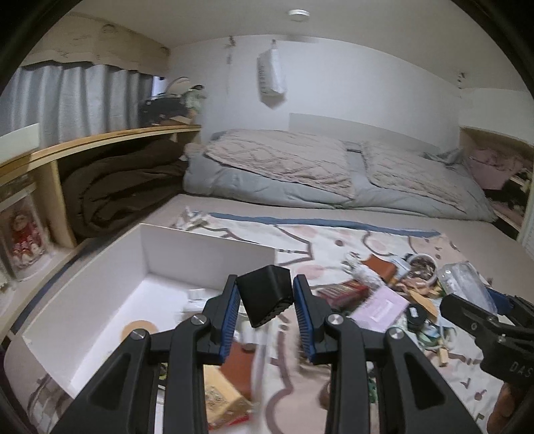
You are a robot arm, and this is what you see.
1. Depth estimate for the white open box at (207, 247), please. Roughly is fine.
The white open box at (207, 247) sits about 34 centimeters away.
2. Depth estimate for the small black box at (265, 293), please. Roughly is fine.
The small black box at (265, 293) sits about 10 centimeters away.
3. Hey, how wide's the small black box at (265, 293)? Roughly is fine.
roughly 3 centimeters
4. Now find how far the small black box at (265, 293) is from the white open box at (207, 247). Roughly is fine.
Around 26 centimeters.
